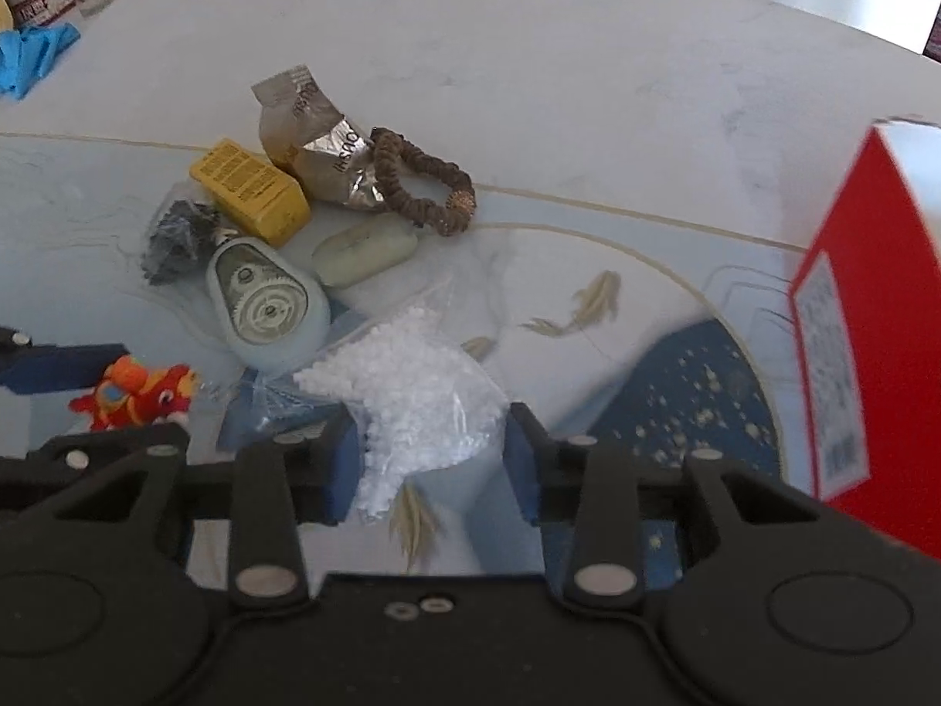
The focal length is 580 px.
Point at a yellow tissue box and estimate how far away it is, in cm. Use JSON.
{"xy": [259, 195], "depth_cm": 28.3}
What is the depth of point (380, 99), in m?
0.37
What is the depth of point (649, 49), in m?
0.37
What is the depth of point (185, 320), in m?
0.28
